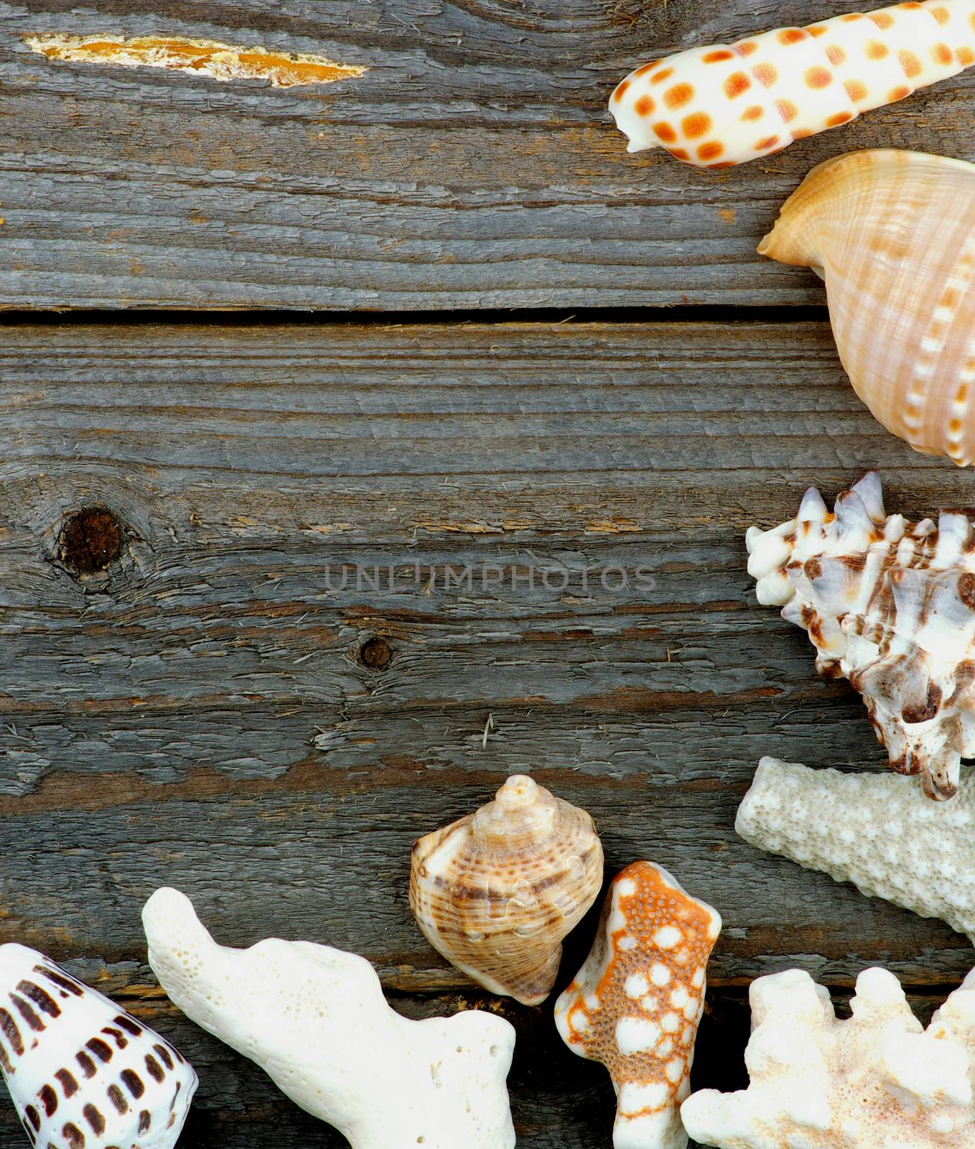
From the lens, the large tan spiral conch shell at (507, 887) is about 10.9 inches away.
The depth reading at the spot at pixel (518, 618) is 11.5 inches.
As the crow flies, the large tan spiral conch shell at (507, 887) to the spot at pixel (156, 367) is 5.3 inches.
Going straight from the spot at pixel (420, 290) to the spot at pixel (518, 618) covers 3.0 inches.
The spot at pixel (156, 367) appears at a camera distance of 11.0 inches.
